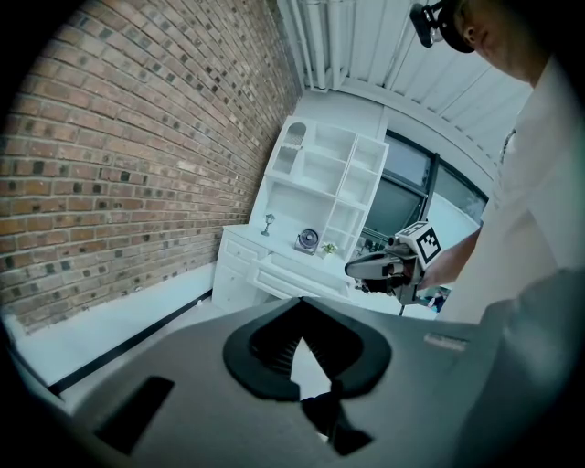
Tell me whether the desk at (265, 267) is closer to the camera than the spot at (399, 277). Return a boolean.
False

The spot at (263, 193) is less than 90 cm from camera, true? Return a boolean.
False

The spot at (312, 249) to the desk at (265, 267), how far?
47.3 cm.

